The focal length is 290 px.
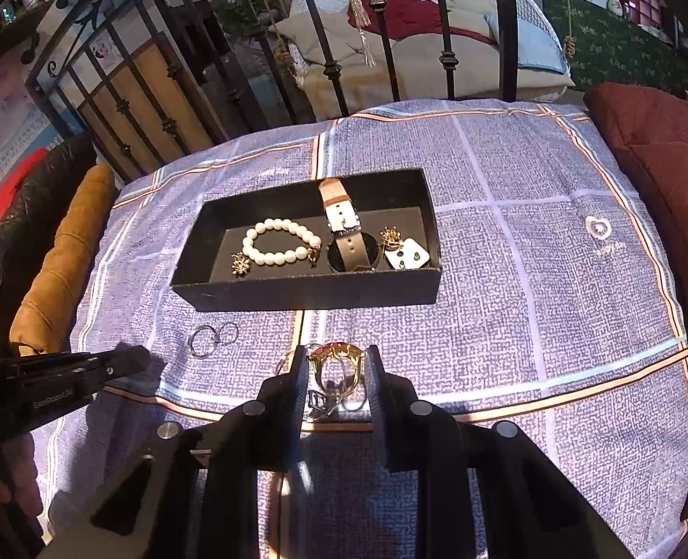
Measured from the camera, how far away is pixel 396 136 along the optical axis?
0.293 meters

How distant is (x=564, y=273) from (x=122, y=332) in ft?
1.337

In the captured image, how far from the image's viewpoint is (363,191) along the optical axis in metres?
0.228

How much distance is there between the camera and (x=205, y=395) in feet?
0.604

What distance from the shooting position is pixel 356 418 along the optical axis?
0.160m

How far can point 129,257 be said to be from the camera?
0.295 metres

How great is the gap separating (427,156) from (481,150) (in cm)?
6.0

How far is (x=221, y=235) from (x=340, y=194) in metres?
0.150

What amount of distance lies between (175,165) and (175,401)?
377 mm

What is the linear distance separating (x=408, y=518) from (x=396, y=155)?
0.307 metres

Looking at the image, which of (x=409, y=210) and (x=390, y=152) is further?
(x=390, y=152)

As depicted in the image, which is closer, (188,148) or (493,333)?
(493,333)

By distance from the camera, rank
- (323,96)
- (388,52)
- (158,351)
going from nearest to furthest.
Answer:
(158,351)
(388,52)
(323,96)

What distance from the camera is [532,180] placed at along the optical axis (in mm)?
220

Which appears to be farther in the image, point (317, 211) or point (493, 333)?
point (317, 211)

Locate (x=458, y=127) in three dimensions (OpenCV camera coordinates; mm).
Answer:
(133, -174, 278)

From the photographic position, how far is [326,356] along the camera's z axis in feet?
0.451

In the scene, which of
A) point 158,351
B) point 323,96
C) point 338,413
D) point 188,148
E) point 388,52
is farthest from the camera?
point 323,96

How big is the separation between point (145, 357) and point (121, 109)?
0.757 meters

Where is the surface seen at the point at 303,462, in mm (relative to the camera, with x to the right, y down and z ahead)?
(-23, 111, 148)

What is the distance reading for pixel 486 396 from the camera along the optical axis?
146mm

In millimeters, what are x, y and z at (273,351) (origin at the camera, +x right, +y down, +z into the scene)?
(-50, 52, 198)

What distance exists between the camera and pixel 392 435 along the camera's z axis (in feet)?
0.230
